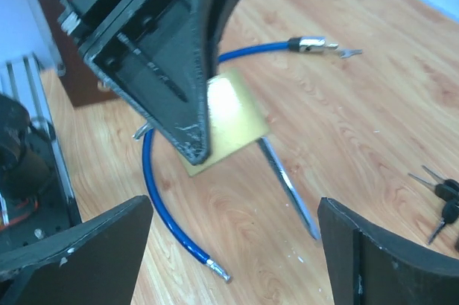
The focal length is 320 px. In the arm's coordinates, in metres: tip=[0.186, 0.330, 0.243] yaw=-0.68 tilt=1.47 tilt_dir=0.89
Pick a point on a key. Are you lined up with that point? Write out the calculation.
Key: pixel (451, 210)
Spot straight below the gripper: (251, 304)
Error right in the image ≈ 0.233 m
Error up in the image ≈ 0.096 m
Image right, in the arm's axes = (cos(yaw), sin(yaw)) = (cos(-0.68), sin(-0.68)) = (0.778, -0.629)
Image up, in the arm's axes = (-sin(yaw), cos(yaw)) = (0.629, 0.778)
Move = error right · image right + error up · image up = 0.233 · (0.778, -0.629) + 0.096 · (0.629, 0.778) = (0.242, -0.072) m
Goal = tip + move = (0.186, 0.330) + (0.242, -0.072) = (0.428, 0.258) m
Distance to move = √(0.242² + (-0.072)²) = 0.252 m
Lined up (within 0.02 m)? 0.252 ≥ 0.02, so no
